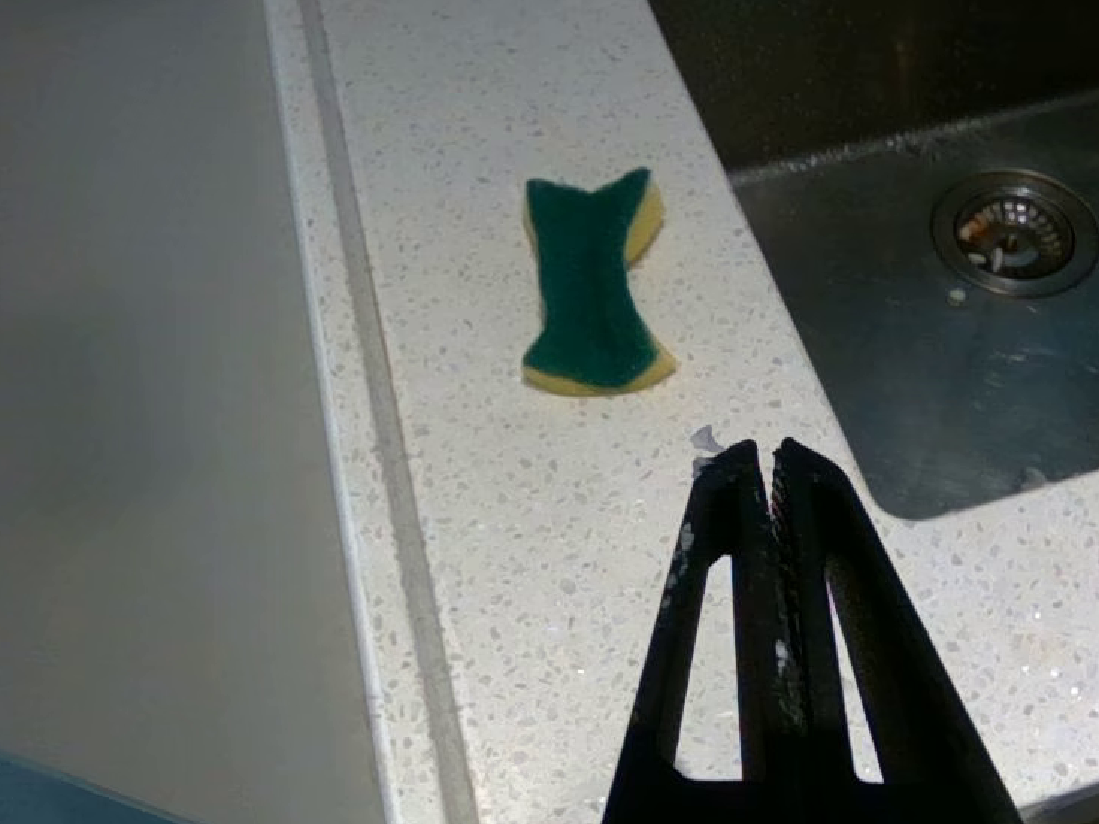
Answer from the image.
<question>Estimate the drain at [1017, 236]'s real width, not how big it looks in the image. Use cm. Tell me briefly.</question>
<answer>From the image, the width of the drain at [1017, 236] is estimated at 11.5 cm.</answer>
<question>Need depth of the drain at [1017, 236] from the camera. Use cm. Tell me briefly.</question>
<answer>The camera is separated from the drain at [1017, 236] by 67.7 cm.</answer>
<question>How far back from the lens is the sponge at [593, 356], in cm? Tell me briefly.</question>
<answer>In this image, the depth of the sponge at [593, 356] is roughly 34.9 cm.</answer>
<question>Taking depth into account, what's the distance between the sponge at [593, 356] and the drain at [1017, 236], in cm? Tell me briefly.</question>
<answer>The real-world distance between the sponge at [593, 356] and the drain at [1017, 236] is approximately 44.7 cm.</answer>
